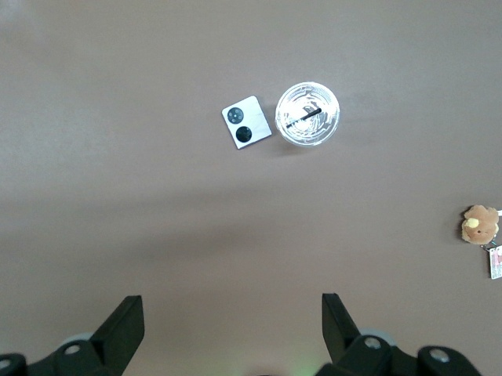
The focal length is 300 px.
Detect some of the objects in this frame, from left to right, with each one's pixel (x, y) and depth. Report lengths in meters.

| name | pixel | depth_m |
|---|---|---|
| clear plastic container | [307, 113] | 0.462 |
| brown plush keychain | [480, 226] | 0.590 |

